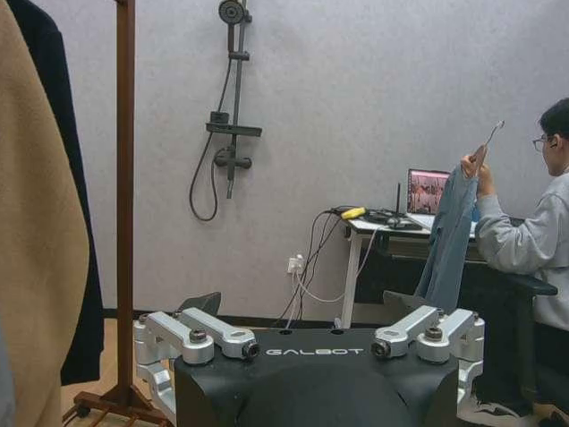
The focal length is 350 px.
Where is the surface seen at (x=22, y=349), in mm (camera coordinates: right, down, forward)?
(-324, 169, 433)

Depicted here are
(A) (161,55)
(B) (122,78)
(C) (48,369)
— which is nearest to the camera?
(C) (48,369)

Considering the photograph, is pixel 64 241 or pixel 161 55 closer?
pixel 64 241

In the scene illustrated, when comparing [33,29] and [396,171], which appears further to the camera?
[396,171]

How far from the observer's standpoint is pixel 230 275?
6.471 ft

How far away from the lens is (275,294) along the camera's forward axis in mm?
2004

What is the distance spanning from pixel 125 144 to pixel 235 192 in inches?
34.14

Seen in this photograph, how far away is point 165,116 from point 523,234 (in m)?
1.632

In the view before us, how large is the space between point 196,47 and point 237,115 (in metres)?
0.392

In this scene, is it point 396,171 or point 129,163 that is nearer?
point 129,163

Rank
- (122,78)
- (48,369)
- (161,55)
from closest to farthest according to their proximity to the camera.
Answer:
1. (48,369)
2. (122,78)
3. (161,55)

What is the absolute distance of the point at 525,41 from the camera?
185.0 centimetres

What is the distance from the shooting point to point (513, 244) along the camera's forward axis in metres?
1.042

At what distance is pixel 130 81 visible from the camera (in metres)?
1.030

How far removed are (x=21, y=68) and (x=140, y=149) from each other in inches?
57.72

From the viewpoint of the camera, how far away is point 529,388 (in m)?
0.989

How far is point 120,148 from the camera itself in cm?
106.5

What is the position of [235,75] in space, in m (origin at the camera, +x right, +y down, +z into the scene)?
(-0.247, -0.699, 1.801)

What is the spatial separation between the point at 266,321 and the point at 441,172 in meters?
1.245

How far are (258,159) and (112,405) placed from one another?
1.248 m

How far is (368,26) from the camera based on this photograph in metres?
1.798

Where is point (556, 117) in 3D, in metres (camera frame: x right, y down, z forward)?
(0.854, -0.300, 1.103)

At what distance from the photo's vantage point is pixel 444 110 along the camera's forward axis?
188.7 cm
